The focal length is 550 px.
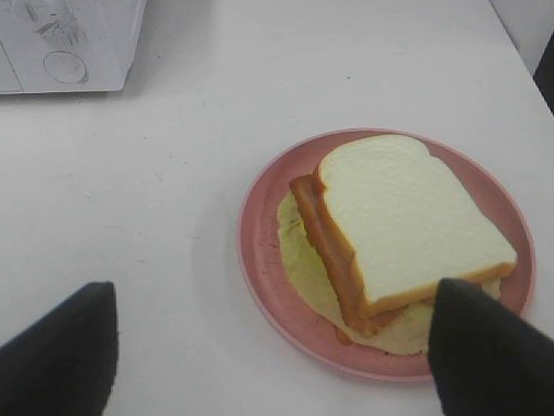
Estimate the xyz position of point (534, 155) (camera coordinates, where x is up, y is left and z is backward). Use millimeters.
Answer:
(46, -225, -482)

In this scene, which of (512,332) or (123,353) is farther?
(123,353)

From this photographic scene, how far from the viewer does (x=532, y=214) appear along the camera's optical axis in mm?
442

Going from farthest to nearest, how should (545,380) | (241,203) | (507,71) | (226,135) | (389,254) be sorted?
(507,71), (226,135), (241,203), (389,254), (545,380)

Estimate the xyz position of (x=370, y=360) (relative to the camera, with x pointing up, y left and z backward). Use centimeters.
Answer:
(-9.8, -6.0, -36.1)

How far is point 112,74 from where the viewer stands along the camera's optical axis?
0.50 metres

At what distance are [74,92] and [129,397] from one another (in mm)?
312

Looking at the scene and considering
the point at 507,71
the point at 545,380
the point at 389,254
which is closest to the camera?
the point at 545,380

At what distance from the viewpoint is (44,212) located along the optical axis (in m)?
0.44

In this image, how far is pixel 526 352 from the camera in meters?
0.09

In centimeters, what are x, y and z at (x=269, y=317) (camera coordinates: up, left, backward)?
(-7.2, 0.5, -36.8)

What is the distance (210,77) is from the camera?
1.799 feet

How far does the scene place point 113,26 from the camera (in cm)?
47.6

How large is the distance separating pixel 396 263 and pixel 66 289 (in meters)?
0.23

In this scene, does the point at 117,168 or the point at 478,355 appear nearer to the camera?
the point at 478,355

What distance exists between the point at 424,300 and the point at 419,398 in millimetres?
61

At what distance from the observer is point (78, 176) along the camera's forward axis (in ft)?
1.53

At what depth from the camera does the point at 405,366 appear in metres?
0.36

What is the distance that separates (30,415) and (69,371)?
14mm

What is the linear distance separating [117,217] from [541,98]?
1.341 ft

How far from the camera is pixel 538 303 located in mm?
393

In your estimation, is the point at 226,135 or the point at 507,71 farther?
the point at 507,71

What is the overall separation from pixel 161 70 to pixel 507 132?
34.0 cm
